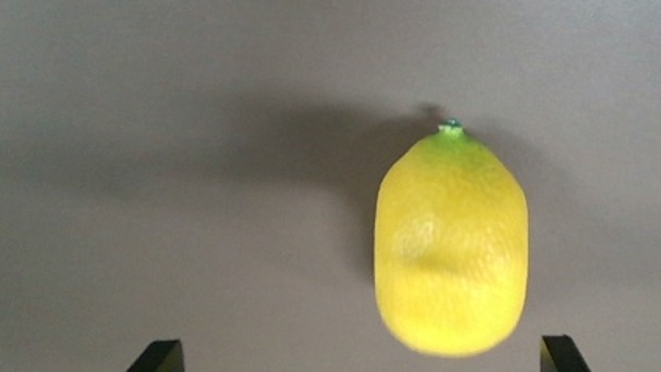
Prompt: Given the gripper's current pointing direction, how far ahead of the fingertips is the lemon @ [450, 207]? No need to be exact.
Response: 0.04 metres

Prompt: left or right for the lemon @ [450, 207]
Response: right

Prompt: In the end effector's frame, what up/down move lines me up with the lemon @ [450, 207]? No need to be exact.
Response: up: 0.03 metres

